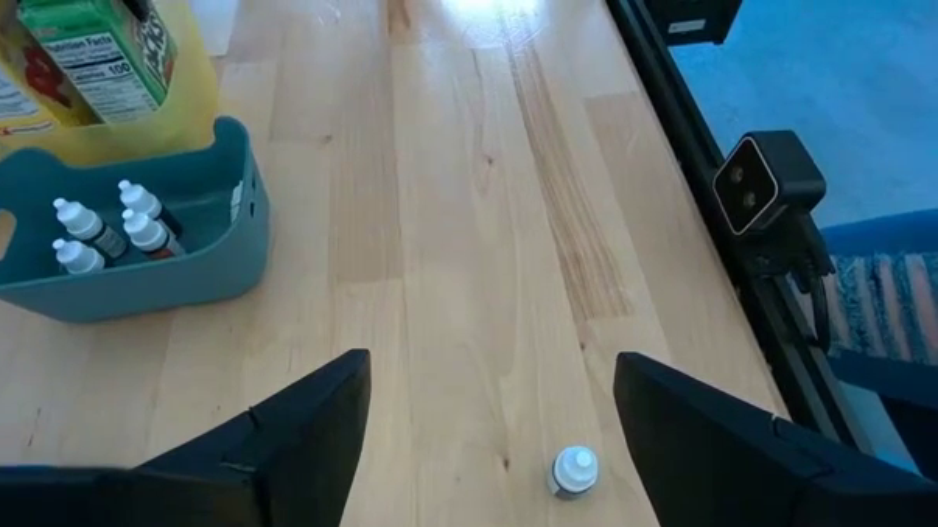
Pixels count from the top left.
Q1. Sliding the small bottle at (86, 226) straight sideways out of the frame, which way is the longer trip, right or left?
A1. Right.

Q2. If this photo were mirrored by mistake, on which side of the cap at (576, 465) would the white-capped bottle at (78, 257) appear, left or right?
A2. Right.

Q3. If the cap at (576, 465) slid steadily rightward across the picture while the white-capped bottle at (78, 257) stayed put, would their side-to-side gap shrink at first?
A3. No.

